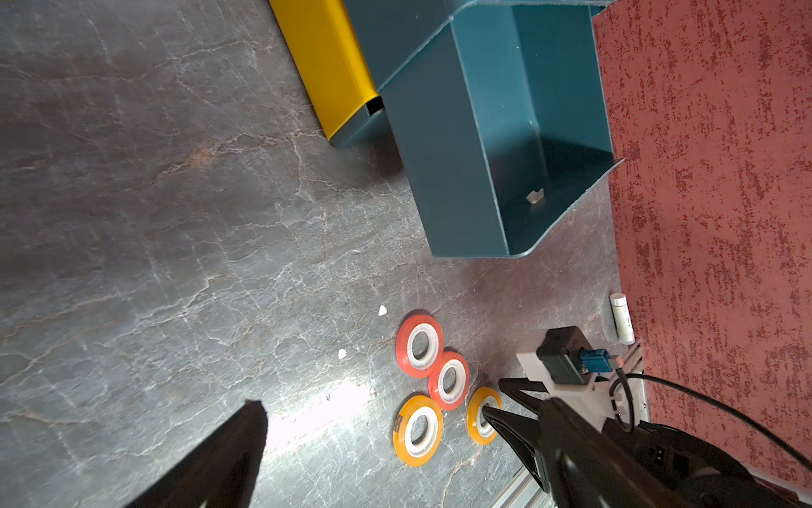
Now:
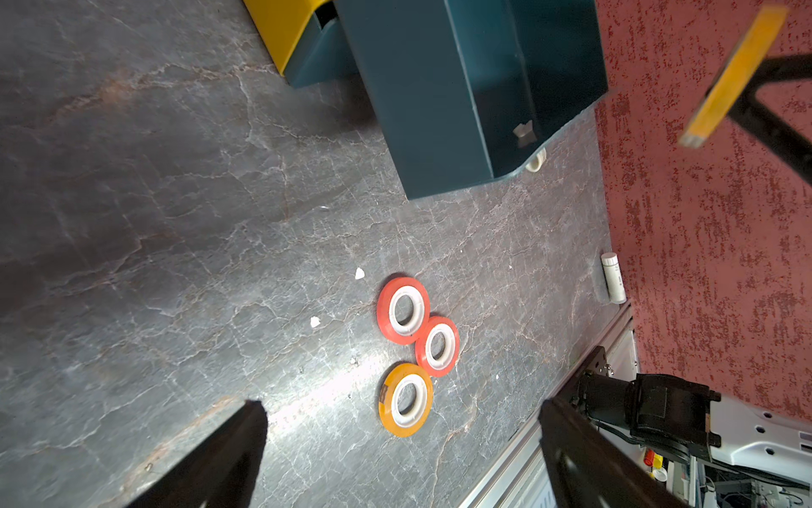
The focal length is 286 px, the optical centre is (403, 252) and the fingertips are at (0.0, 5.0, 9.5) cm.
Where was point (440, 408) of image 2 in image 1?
[449, 440]
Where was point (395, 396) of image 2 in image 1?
[409, 427]
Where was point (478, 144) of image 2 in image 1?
[497, 228]
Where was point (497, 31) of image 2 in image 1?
[514, 103]
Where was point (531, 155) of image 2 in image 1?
[544, 232]
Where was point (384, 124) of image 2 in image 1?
[414, 188]
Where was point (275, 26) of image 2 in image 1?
[329, 105]
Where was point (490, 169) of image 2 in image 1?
[506, 248]
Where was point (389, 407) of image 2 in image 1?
[402, 436]
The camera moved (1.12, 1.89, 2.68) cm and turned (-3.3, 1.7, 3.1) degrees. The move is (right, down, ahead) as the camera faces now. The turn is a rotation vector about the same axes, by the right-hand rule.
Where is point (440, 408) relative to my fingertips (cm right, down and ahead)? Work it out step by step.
Same point in image 1: (449, 440)
Lens distortion: small
With the camera's turn undone = (449, 440) rotated by (3.3, -1.7, -3.1) degrees = (448, 414)
Disparity in x = 448 − 440 = 8 px, too small to triangulate
Depth by eye ≈ 27.7 cm
Right of the camera ≈ 3.7 cm
Down from the camera ≈ 14.2 cm
From the fingertips = (right, down, depth) − fingertips = (3.7, 14.2, 27.7) − (0.0, 5.0, 9.5) = (3.7, 9.2, 18.2) cm
Between the fingers? no
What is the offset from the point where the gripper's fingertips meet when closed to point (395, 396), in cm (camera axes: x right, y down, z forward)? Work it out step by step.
Same point in image 1: (409, 427)
Lens distortion: small, but non-square pixels can throw off triangulation
Depth by eye ≈ 23.7 cm
Right of the camera ≈ -0.6 cm
Down from the camera ≈ 11.2 cm
From the fingertips = (right, down, depth) − fingertips = (-0.6, 11.2, 23.7) − (0.0, 5.0, 9.5) = (-0.6, 6.2, 14.2) cm
Between the fingers? no
